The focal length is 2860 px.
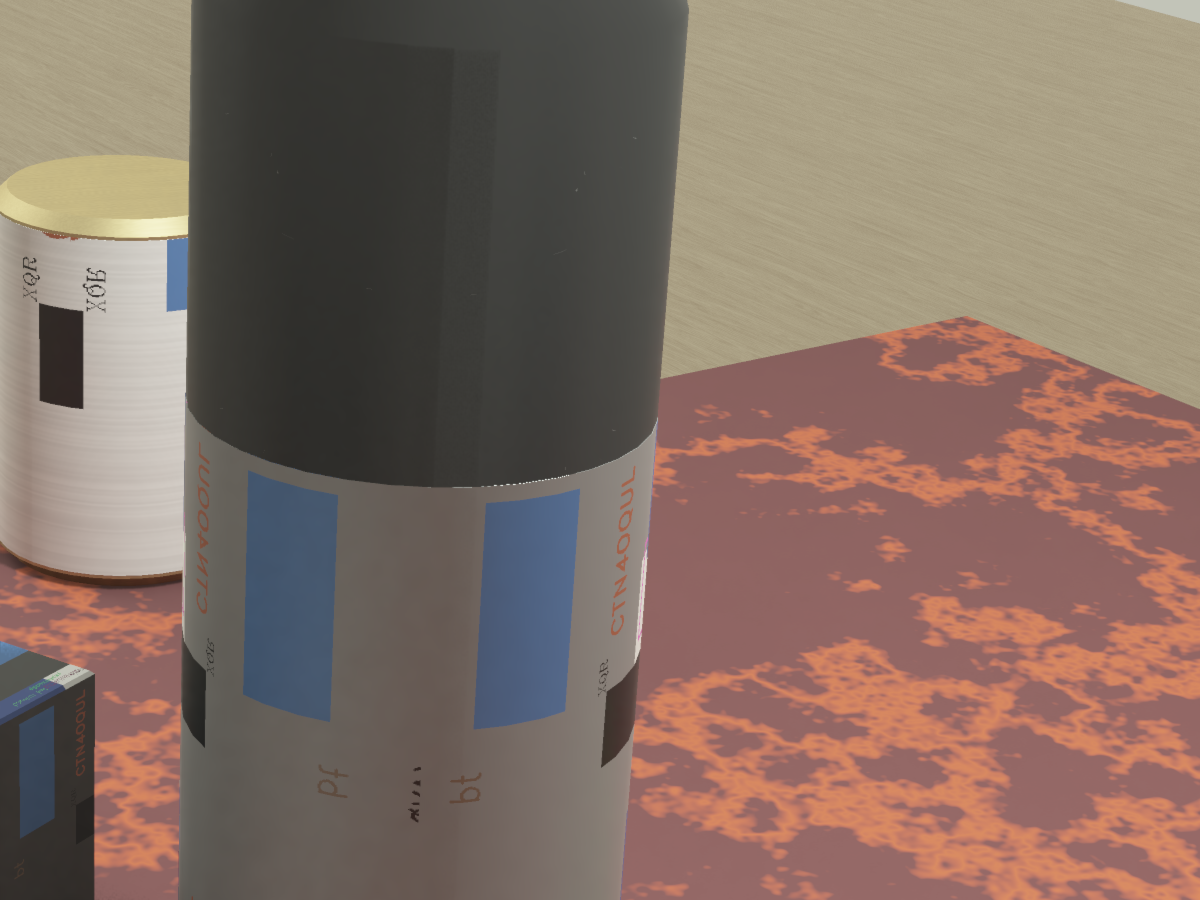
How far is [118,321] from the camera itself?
0.790m

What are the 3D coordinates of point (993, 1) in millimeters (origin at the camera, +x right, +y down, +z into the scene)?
(802, -914, 5822)

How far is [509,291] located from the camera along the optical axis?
48.4cm

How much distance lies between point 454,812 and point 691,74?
459.6cm

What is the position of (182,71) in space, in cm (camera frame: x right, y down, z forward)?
(-70.6, -64.0, 483.0)

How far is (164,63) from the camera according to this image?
4.874 m

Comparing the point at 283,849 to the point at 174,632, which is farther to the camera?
the point at 174,632

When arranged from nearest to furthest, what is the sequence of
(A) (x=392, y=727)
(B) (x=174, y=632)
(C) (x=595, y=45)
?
(C) (x=595, y=45) → (A) (x=392, y=727) → (B) (x=174, y=632)

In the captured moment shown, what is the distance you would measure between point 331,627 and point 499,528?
0.035 meters

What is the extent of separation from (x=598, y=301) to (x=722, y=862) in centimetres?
23.8

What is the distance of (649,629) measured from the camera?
819mm

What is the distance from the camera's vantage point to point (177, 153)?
434.8 cm

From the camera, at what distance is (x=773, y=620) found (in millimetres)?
830

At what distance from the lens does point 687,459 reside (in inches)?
37.31

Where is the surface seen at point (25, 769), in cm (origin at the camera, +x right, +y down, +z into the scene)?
(-11.8, 6.6, 58.8)

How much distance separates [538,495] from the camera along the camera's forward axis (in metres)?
0.501

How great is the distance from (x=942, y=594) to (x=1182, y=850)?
158 millimetres

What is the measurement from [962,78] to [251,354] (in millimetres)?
4763

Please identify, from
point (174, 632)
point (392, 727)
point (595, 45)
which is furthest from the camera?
point (174, 632)

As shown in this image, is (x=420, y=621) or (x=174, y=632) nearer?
(x=420, y=621)

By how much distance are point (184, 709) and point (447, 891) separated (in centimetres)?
6.3

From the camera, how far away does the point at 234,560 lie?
1.680 ft

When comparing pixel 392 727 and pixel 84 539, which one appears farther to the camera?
pixel 84 539
